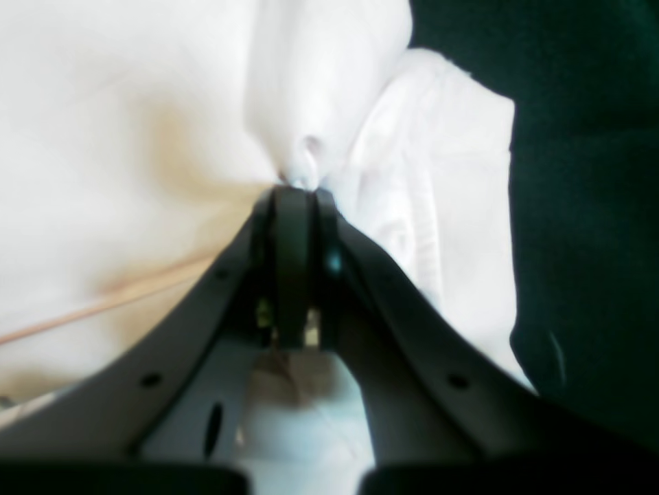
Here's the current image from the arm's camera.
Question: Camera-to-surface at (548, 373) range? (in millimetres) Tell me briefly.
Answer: 153 millimeters or so.

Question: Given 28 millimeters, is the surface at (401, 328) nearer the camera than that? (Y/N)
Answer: N.

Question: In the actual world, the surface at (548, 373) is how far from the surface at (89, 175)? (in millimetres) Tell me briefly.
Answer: I'd say 177 millimeters.

